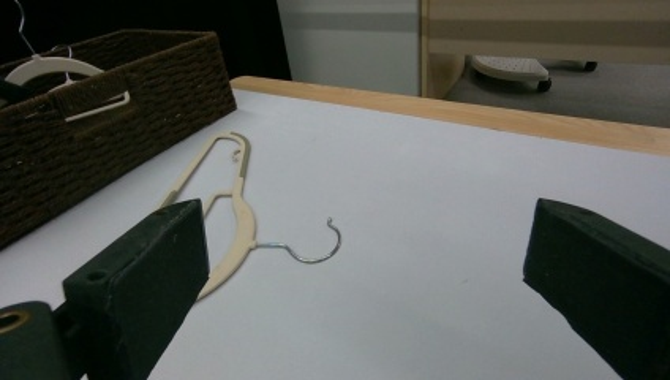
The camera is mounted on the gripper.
What depth would a depth sensor at the camera report for the surface at column 474, row 95?
=> 174.5 cm.
From where this photo was taken, how far away is the surface at column 558, row 136?
=> 40.7 cm.
Which is further into the scene, the surface at column 18, row 293 or the surface at column 278, row 91?
=> The surface at column 278, row 91.
I need the depth offset of the surface at column 312, row 98 relative to the surface at column 498, row 360, please.
=> 38.3 cm.
Based on this photo, what's the distance between the surface at column 558, row 136 and the surface at column 312, row 98?
=> 37.0 cm.
Is the surface at column 613, row 65 out past 82 cm from the camera?
=> Yes.
